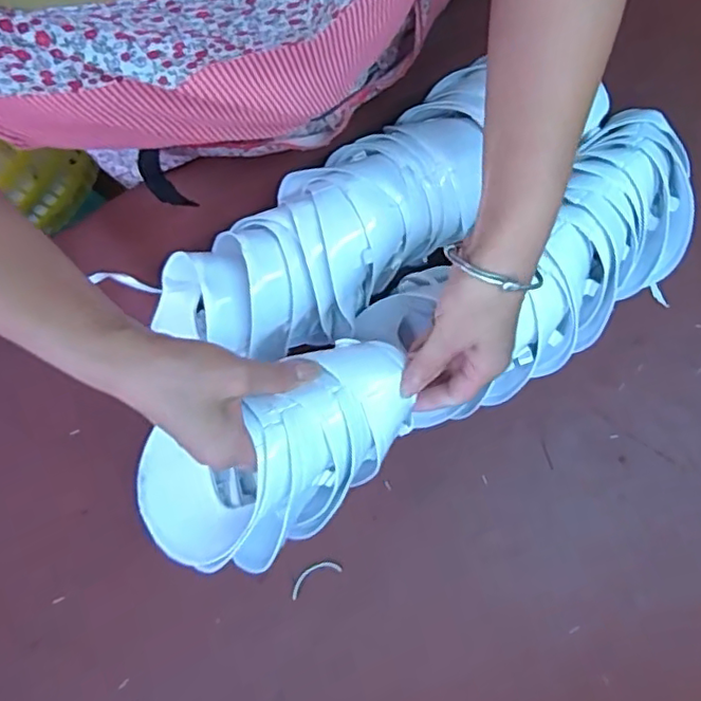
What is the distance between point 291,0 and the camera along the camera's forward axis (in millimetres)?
223

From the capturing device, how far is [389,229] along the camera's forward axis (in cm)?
50.6

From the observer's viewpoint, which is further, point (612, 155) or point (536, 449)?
point (536, 449)

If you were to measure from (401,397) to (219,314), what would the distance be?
0.17 meters

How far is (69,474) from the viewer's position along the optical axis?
2.005ft

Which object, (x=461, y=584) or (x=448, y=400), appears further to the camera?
(x=461, y=584)

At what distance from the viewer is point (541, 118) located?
1.165 ft

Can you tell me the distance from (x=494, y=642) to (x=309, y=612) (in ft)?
0.54

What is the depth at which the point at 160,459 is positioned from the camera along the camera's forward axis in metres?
0.51

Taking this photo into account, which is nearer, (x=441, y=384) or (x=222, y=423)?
(x=222, y=423)

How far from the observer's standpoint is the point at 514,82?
362mm

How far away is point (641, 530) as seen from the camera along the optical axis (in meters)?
0.54

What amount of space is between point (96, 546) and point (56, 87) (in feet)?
1.48

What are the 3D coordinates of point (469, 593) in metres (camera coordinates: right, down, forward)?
(0.109, 0.213, 0.571)

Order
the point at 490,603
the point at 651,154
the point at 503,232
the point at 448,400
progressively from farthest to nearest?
the point at 490,603 → the point at 651,154 → the point at 448,400 → the point at 503,232

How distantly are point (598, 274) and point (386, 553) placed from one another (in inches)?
12.20

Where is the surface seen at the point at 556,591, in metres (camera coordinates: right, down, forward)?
(0.182, 0.207, 0.551)

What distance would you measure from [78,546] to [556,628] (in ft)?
1.38

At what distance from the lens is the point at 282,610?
58.3 centimetres

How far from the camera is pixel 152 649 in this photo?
0.58m

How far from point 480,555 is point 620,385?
201 millimetres

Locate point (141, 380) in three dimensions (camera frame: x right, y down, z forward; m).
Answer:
(-0.124, 0.016, 0.399)

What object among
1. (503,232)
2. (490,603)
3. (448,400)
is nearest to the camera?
(503,232)
